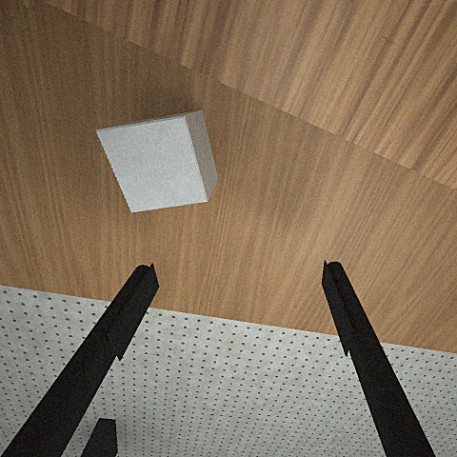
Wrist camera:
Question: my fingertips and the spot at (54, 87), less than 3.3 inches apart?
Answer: no

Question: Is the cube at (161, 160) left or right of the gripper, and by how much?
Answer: left 1.0 inches

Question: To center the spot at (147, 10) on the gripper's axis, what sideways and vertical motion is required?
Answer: left 1.2 inches; up 3.8 inches

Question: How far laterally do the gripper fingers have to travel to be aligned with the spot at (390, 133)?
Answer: right 2.7 inches

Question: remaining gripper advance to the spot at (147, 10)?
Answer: ~1.2 inches

